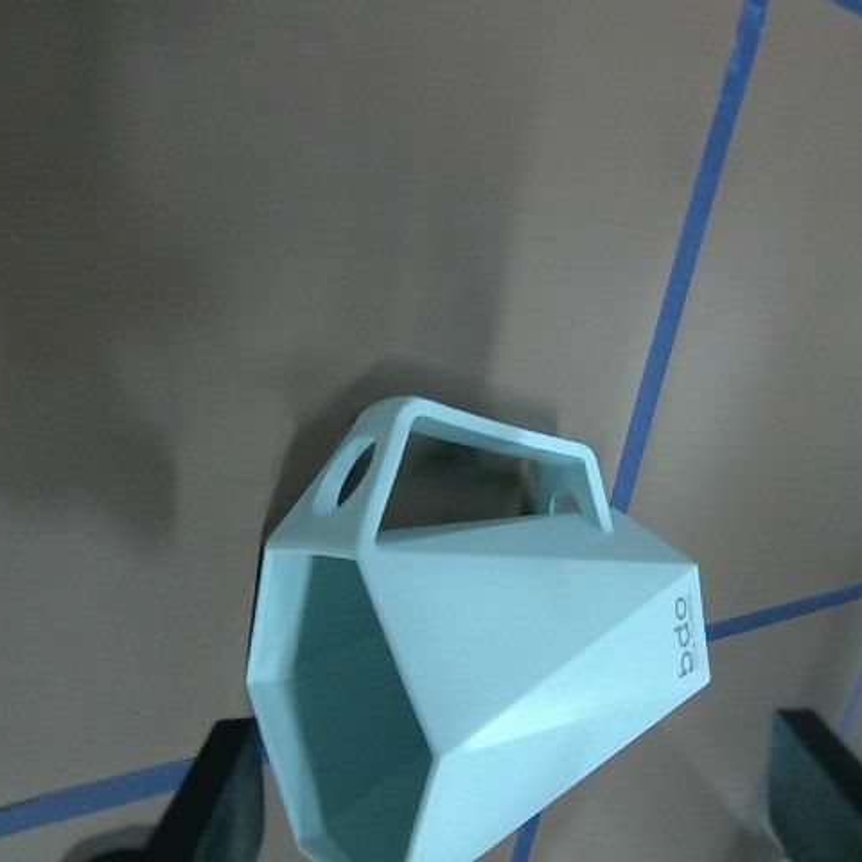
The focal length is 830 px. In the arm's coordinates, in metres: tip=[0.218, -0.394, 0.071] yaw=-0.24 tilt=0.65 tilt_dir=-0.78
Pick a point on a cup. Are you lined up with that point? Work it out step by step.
Cup: pixel (478, 683)
Spot straight below the gripper: (487, 708)
Error right in the picture ≈ 0.002 m
Error up in the picture ≈ 0.001 m
Picture right, in the arm's axes = (cos(yaw), sin(yaw)) = (cos(-0.24), sin(-0.24)) = (0.971, -0.238)
Picture up, in the arm's axes = (-sin(yaw), cos(yaw)) = (0.238, 0.971)
Move = error right · picture right + error up · picture up = 0.002 · (0.971, -0.238) + 0.001 · (0.238, 0.971) = (0.002, 0.000) m
Goal = tip + move = (0.218, -0.394) + (0.002, 0.000) = (0.220, -0.394) m
Length of the move = √(0.002² + 0.000²) = 0.002 m
Lined up (within 0.02 m)? 0.002 < 0.02, so yes
